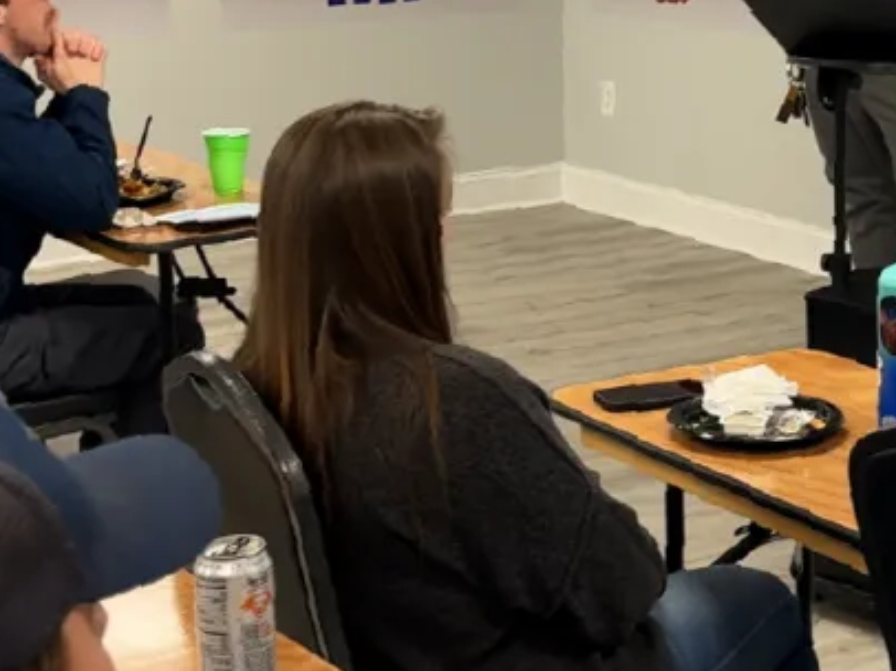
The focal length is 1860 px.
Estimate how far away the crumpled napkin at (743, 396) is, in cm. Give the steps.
Edges: (702, 394), (796, 394)
Actual size ≈ 12.8 cm
Apparent size = 796 - 702 = 94 px
Depth = focal length × actual size / apparent size = 1860 × 12.8 / 94 = 253.3 cm
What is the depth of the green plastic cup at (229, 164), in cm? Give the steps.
Edges: (226, 128), (226, 200)
Actual size ≈ 15.7 cm
Apparent size = 200 - 128 = 72 px
Depth = focal length × actual size / apparent size = 1860 × 15.7 / 72 = 405.6 cm
